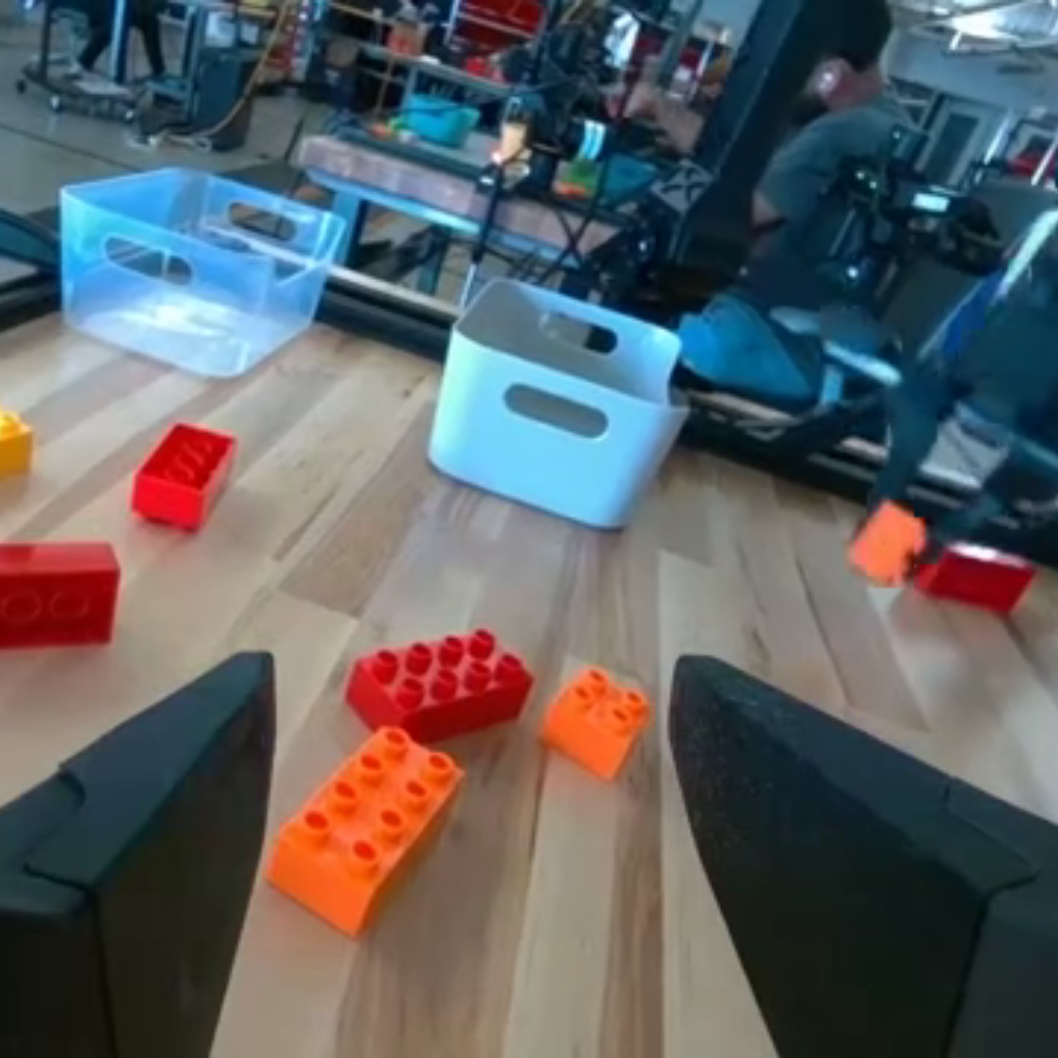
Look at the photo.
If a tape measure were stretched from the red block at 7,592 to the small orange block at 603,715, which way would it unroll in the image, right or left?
right
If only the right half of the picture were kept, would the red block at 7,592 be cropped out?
yes
